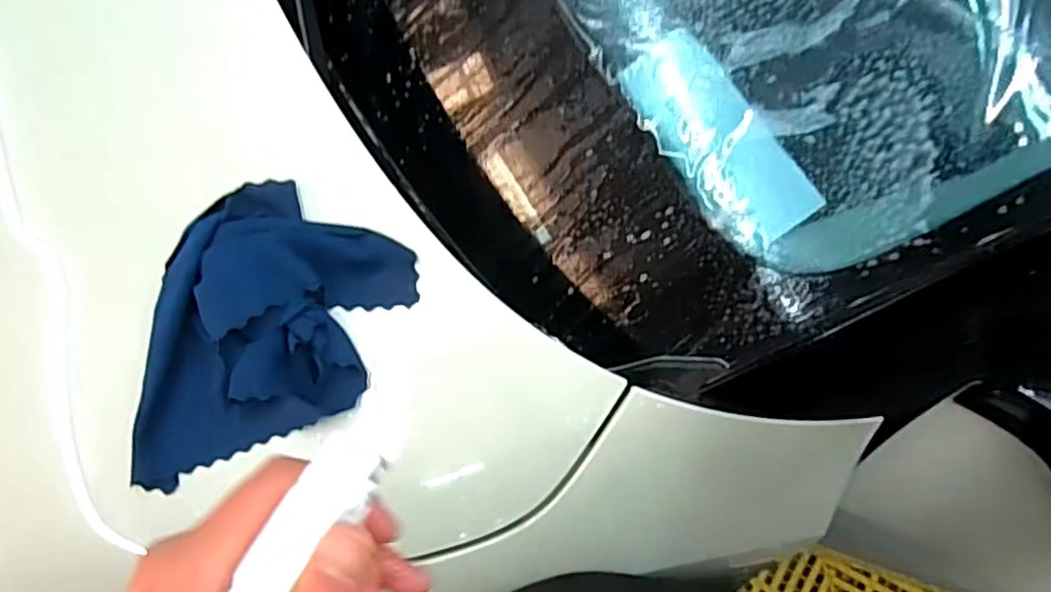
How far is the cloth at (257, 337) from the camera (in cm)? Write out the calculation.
Endpoints: (297, 189), (131, 482)
Physical size ~ 21.9 cm
Apparent size = sqrt((297 - 131)**2 + (482 - 189)**2) = 337 px
Focal length ~ 690 px
Distance from the camera = focal length * physical size / apparent size = 690 * 21.9 / 337 = 44.8 cm
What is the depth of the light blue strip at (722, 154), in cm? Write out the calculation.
Endpoints: (647, 46), (789, 233)
Physical size ~ 13.5 cm
Apparent size = sqrt((789 - 647)**2 + (233 - 46)**2) = 235 px
Distance from the camera = focal length * physical size / apparent size = 690 * 13.5 / 235 = 39.6 cm
